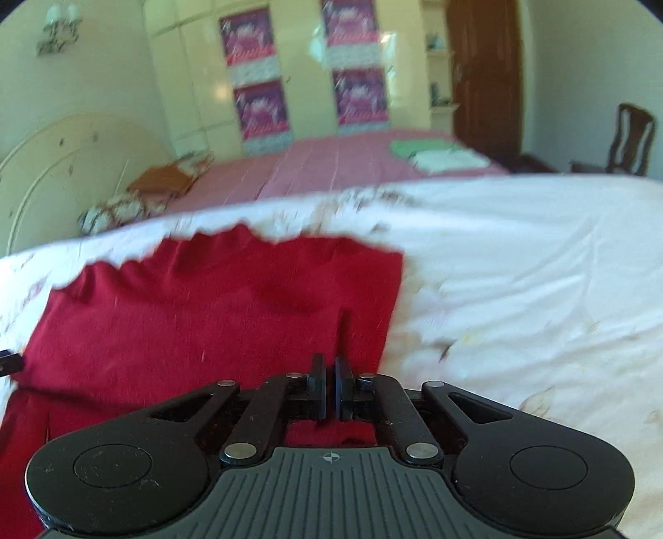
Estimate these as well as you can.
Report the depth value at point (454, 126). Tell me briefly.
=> Looks like 243 cm.
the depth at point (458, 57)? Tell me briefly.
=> Looks like 201 cm.
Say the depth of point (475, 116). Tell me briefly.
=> 236 cm, roughly.
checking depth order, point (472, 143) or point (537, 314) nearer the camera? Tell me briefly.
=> Point (537, 314).
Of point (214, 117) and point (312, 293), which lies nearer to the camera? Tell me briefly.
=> Point (312, 293) is nearer.
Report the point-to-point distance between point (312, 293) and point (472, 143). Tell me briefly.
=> The distance is about 300 cm.
